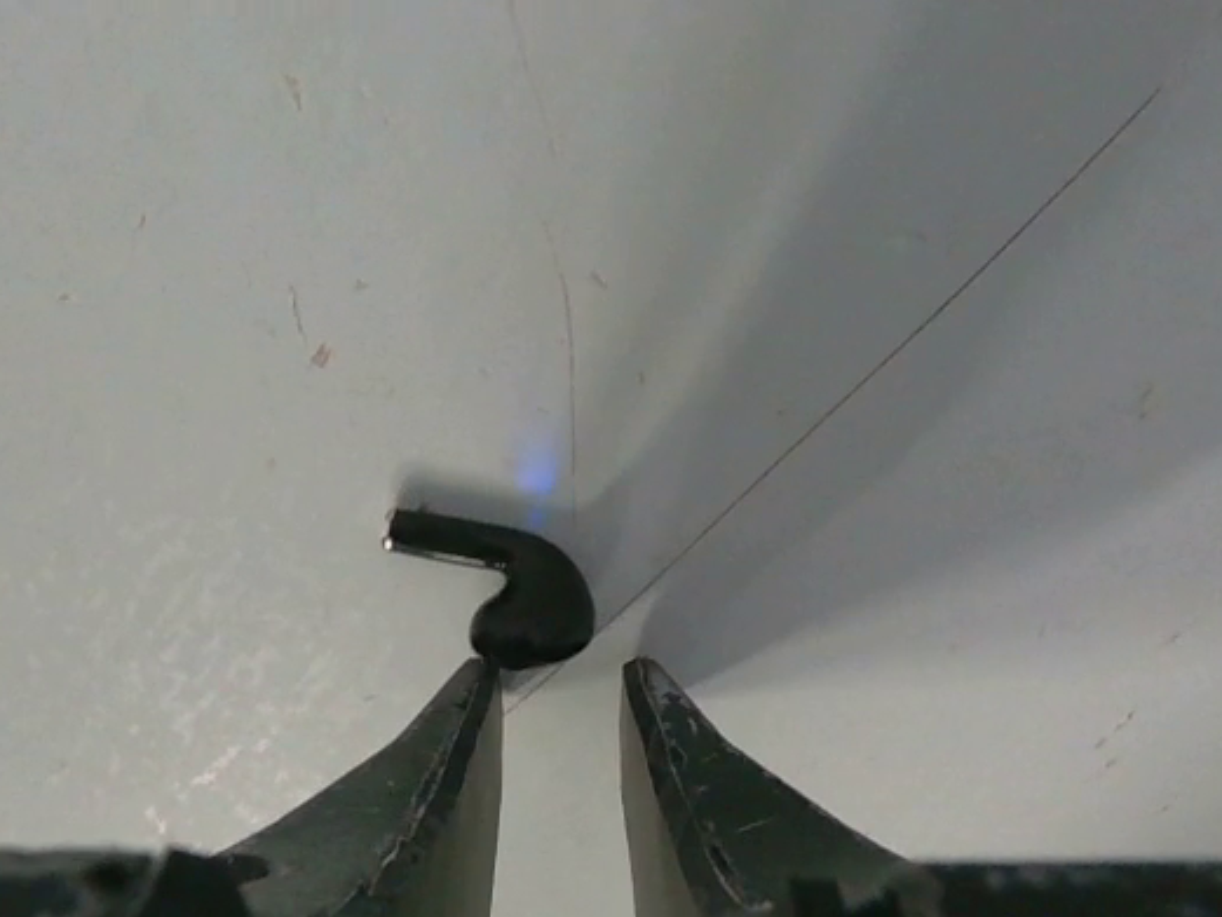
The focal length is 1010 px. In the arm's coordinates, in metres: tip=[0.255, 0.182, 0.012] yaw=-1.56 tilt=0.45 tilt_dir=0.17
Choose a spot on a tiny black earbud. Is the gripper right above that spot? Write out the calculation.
Tiny black earbud: pixel (538, 617)
Spot straight below the gripper: (562, 672)
Error right in the picture ≈ -0.003 m
Error up in the picture ≈ 0.010 m
Picture right, in the arm's axes = (cos(yaw), sin(yaw)) = (cos(-1.56), sin(-1.56)) = (0.011, -1.000)
Picture up, in the arm's axes = (-sin(yaw), cos(yaw)) = (1.000, 0.011)
Move = error right × picture right + error up × picture up = -0.003 × (0.011, -1.000) + 0.010 × (1.000, 0.011) = (0.010, 0.003) m
Target = tip + move = (0.255, 0.182) + (0.010, 0.003) = (0.265, 0.185) m
Length of the move = √(0.010² + 0.003²) = 0.010 m
Lined up (within 0.02 m)? 0.010 < 0.02, so yes
